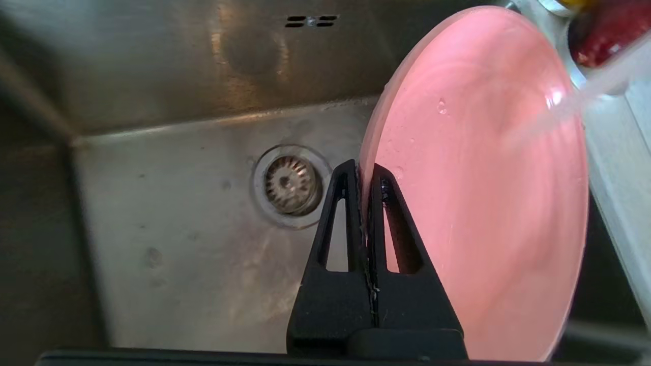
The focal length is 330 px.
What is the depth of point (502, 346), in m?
0.183
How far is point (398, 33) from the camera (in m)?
0.362
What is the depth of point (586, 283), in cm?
37.5
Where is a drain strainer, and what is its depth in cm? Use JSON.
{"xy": [292, 171], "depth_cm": 45.4}
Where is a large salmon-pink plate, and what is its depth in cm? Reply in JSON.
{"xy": [496, 194], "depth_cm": 19.7}
